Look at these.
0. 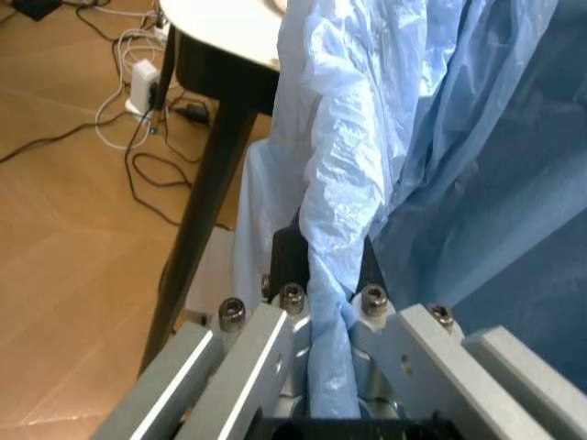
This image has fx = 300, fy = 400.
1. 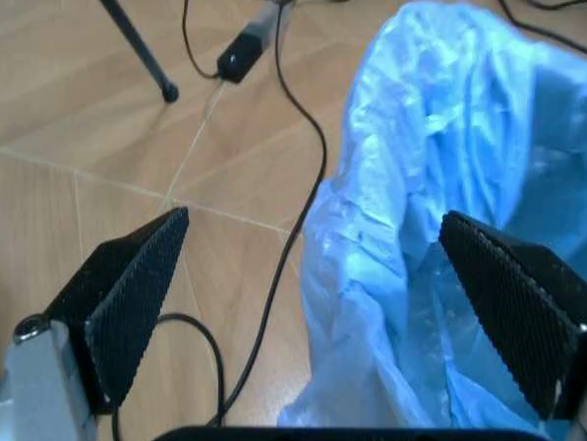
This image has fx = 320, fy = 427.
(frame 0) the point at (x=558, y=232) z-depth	6 in.
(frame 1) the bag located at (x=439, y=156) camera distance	9 in.
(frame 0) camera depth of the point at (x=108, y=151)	40 in.
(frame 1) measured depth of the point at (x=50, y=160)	23 in.
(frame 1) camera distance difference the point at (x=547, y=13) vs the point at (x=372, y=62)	17 in.
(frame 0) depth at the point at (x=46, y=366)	27 in.
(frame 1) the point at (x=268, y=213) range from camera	19 in.
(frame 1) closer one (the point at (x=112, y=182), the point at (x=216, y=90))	The point at (x=112, y=182).
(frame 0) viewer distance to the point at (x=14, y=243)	30 in.
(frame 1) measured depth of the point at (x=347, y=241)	7 in.
